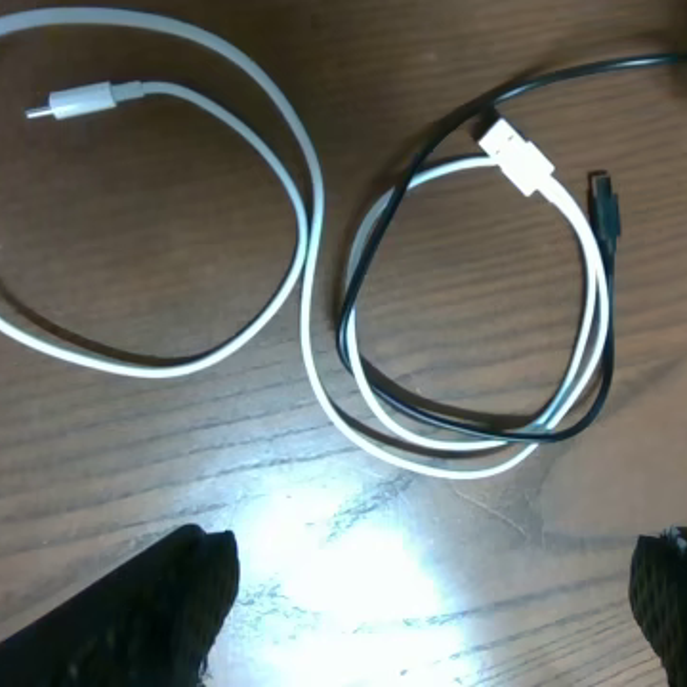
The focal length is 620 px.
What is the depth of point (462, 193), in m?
0.214
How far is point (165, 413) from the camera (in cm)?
19.7
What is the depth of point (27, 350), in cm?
18.4
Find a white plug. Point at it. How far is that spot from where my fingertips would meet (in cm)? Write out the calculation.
Where the fingertips would meet: pixel (431, 564), depth ~ 9.5 cm
White plug: pixel (92, 98), depth ~ 17.8 cm
Forward = object depth - fingertip depth = 17.8 - 9.5 = 8.3 cm
Right of the fingertips ~ -9.9 cm
Down from the fingertips ~ -10.5 cm
Straight-line distance = sqrt(forward**2 + right**2 + down**2) = sqrt(8.3**2 + (-9.9)**2 + (-10.5)**2) = 16.6 cm
